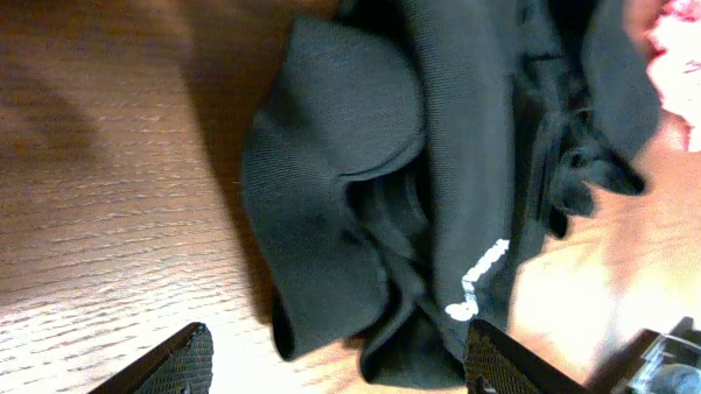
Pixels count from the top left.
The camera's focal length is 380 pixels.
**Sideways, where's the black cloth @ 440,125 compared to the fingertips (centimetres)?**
Centering the tool tip on the black cloth @ 440,125 calls for a sideways translation of 4.1 cm to the right.

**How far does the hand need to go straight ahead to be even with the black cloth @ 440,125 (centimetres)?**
The black cloth @ 440,125 lies ahead of the gripper tips, along the gripper axis, by 6.7 cm.

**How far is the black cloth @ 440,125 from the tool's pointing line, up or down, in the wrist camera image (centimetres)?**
Aligning the fingers with the black cloth @ 440,125, as seen in the wrist camera, takes a vertical move of 3.8 cm up.

